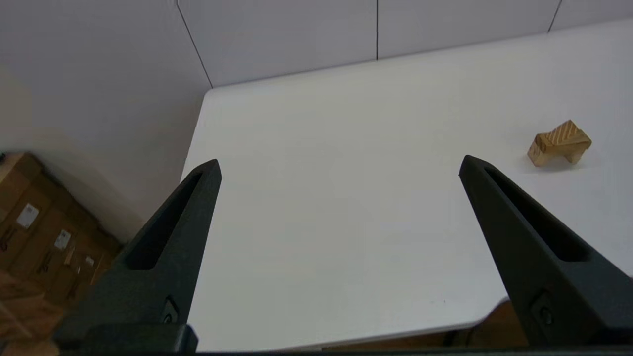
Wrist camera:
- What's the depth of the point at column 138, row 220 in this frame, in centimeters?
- About 121.4 centimeters from the camera.
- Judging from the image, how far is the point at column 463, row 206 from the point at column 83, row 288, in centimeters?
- I'd say 125.0 centimeters.
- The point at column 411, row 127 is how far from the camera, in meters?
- Roughly 0.576 meters from the viewpoint.
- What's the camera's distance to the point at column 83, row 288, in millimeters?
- 1089 millimeters or so.
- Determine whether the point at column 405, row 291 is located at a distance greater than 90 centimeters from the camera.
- nope
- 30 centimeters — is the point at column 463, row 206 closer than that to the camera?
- nope
